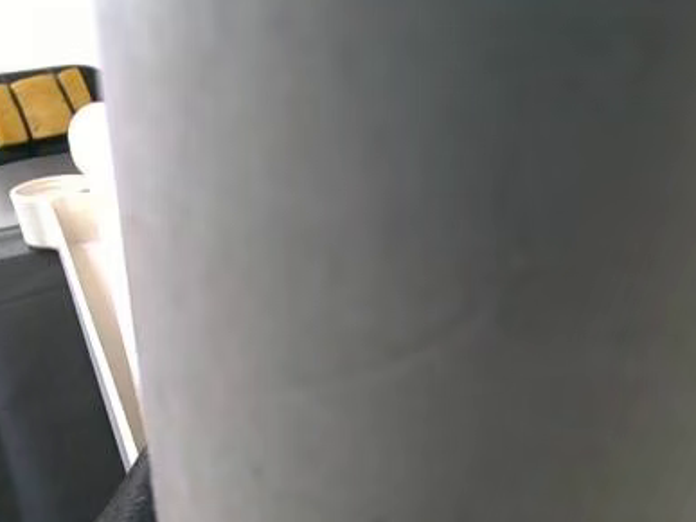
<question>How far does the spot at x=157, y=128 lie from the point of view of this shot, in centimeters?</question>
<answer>around 4.7 cm</answer>
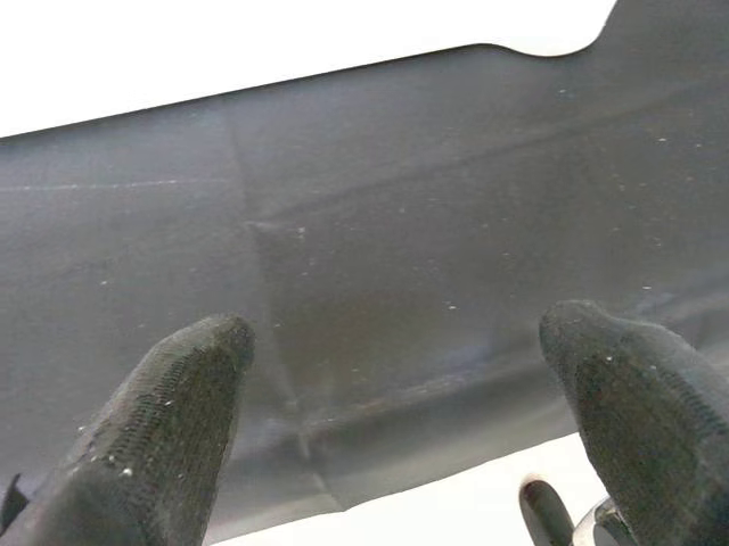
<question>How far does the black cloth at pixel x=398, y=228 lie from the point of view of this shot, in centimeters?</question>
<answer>around 21.7 cm</answer>
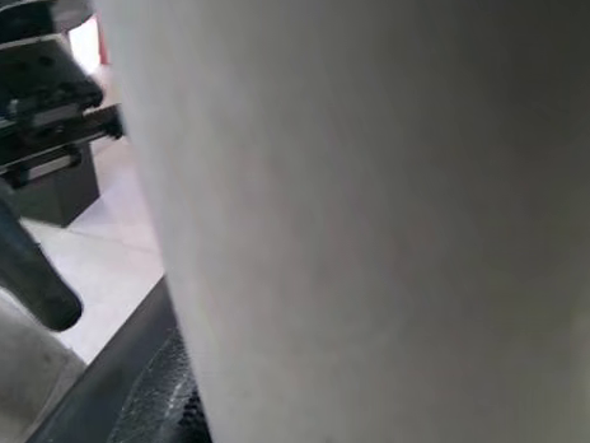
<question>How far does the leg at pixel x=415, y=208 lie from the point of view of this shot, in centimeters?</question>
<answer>around 4.5 cm</answer>
